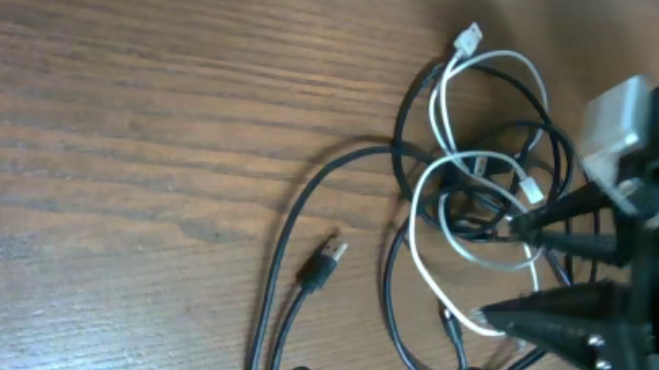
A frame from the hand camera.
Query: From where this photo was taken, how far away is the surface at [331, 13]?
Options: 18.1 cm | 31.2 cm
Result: 31.2 cm
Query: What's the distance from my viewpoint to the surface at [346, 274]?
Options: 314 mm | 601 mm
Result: 314 mm
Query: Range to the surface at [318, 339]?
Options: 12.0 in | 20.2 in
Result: 12.0 in
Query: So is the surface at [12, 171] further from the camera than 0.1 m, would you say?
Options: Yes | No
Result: Yes
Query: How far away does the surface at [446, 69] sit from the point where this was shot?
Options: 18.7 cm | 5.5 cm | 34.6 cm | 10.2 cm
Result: 34.6 cm
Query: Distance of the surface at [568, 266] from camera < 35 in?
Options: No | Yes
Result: Yes
